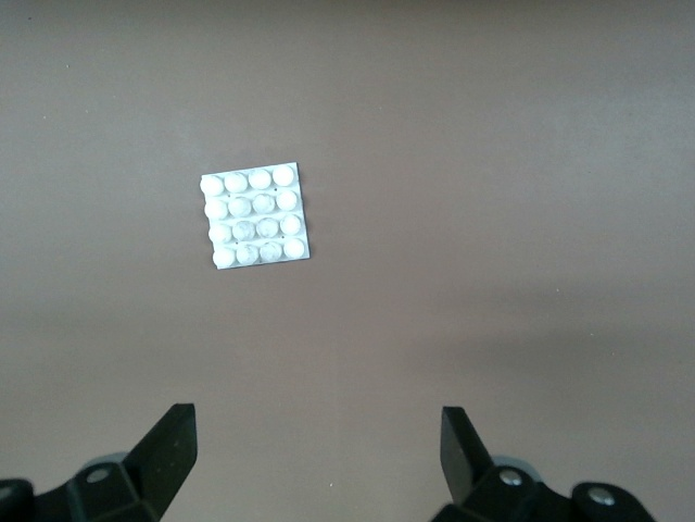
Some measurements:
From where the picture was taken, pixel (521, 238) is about 22.0 in away.
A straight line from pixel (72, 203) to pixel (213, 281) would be 8.7 in long.
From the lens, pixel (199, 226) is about 22.6 in away.
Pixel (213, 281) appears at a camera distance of 23.0 in.
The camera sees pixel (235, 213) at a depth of 22.0 in.
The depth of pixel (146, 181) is 22.4 in.
